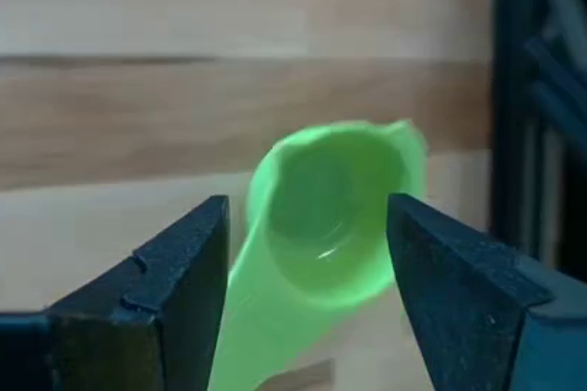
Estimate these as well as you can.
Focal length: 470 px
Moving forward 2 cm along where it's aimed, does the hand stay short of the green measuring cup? Yep
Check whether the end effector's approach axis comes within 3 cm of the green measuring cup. Nope
